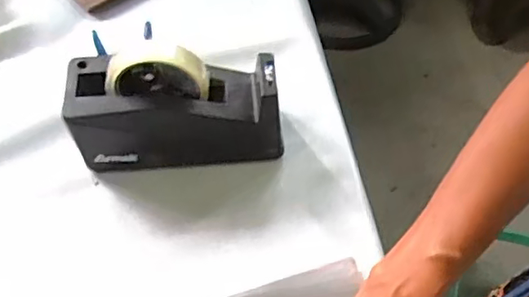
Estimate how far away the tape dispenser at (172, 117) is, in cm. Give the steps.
Edge pixels: (62, 117), (279, 105)
Real size ≈ 21.3 cm
Apparent size = √((279 − 62)² + (117 − 105)²) = 217 px
Focal length ≈ 550 px
Distance from the camera = focal length × real size / apparent size = 550 × 21.3 / 217 = 54.0 cm
